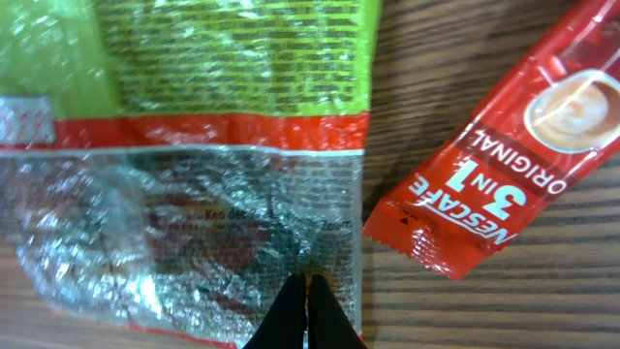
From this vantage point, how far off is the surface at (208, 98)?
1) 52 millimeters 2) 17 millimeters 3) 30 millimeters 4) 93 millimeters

4

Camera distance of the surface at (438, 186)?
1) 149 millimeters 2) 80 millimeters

2

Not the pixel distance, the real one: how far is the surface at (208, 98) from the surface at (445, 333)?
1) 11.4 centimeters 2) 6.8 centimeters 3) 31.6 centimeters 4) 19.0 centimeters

1

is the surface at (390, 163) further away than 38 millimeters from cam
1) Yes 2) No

1

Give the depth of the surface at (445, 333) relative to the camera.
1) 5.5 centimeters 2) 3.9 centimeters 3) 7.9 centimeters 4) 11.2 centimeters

4

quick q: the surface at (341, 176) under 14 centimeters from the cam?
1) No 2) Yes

2

